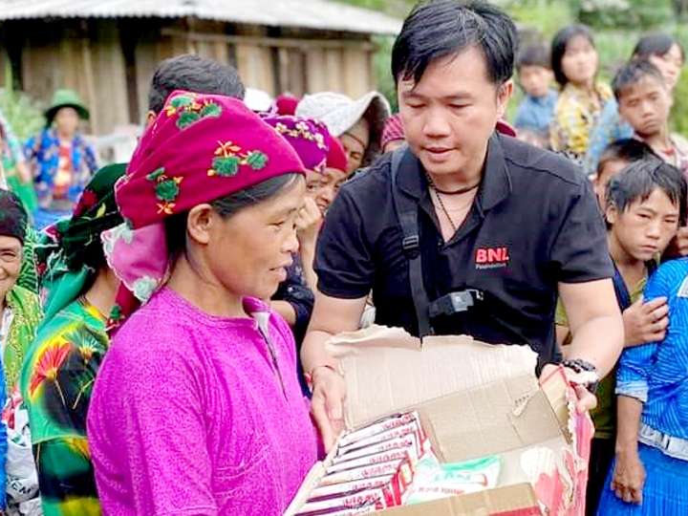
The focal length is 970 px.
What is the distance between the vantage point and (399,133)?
389cm

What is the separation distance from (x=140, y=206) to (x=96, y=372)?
45 cm

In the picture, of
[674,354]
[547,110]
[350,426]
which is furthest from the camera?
[547,110]

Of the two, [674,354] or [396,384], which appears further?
[674,354]

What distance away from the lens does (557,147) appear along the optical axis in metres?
6.43

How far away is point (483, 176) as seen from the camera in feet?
7.90

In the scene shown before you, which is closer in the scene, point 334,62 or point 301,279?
point 301,279

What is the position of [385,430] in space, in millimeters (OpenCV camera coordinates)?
(84, 350, 1966)

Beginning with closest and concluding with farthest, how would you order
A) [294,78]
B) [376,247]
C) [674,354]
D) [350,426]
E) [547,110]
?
[350,426], [376,247], [674,354], [547,110], [294,78]

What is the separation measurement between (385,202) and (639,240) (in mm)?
1330

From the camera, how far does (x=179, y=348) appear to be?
1.68 meters

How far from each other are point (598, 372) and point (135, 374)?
1.13 metres

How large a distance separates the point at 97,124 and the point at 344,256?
859cm

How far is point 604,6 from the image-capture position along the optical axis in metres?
18.8

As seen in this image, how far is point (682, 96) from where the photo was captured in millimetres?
14409

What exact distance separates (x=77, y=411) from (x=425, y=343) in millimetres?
734

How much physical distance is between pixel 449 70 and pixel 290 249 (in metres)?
0.72

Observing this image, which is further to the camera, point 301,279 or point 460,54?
point 301,279

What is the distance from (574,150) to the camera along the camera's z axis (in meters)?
6.34

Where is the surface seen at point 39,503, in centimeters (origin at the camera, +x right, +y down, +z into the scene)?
(-80, 64, 252)

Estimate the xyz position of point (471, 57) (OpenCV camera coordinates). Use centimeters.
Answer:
(30, -47, 227)

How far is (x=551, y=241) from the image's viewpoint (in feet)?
7.78

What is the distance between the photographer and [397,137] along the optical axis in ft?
12.8
